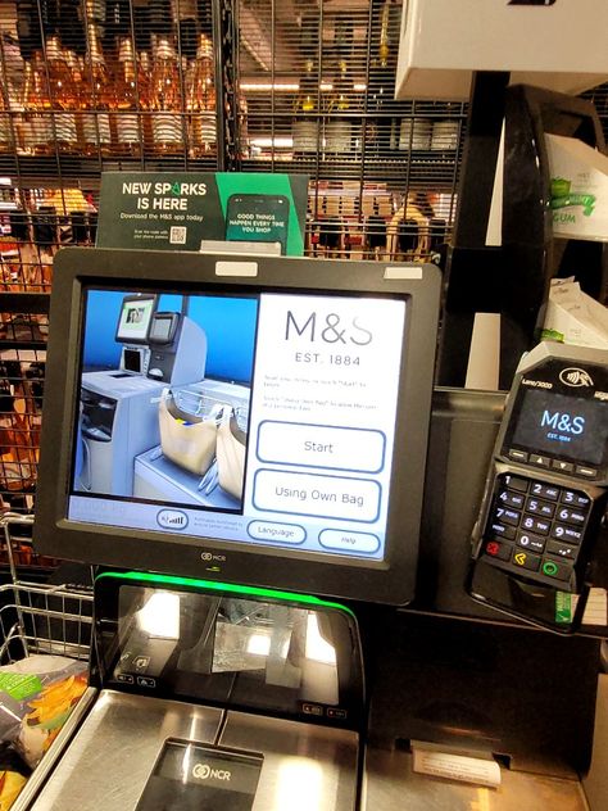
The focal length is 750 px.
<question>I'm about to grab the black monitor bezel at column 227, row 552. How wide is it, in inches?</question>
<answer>13.7 inches.</answer>
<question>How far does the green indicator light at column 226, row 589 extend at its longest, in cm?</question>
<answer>23.8 centimetres.</answer>
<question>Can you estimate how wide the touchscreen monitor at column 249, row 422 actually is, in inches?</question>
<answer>13.7 inches.</answer>
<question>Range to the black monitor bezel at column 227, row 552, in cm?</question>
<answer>68.3 centimetres.</answer>
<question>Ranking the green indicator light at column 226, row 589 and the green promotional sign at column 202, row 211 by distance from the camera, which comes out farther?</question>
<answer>The green promotional sign.</answer>
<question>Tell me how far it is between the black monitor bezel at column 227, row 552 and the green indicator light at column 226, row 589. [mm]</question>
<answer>48 millimetres.</answer>
